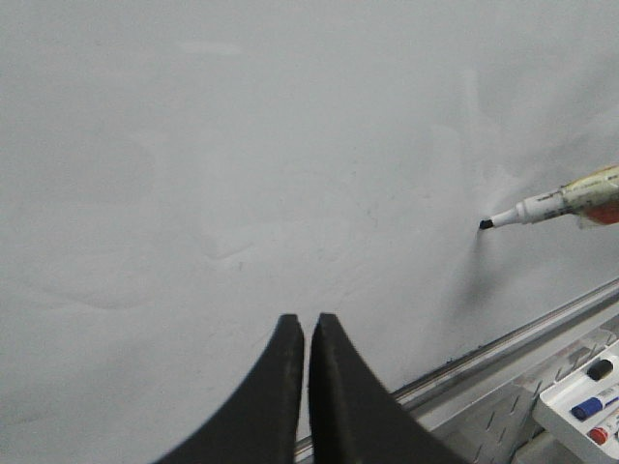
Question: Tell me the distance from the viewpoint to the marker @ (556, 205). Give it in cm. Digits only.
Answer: 25.9

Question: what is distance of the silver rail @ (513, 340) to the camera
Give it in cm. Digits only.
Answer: 37.0

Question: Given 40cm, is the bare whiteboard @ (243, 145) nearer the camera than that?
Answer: yep

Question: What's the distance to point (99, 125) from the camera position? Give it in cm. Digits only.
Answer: 13.2

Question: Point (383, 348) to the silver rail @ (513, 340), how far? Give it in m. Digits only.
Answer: 0.158

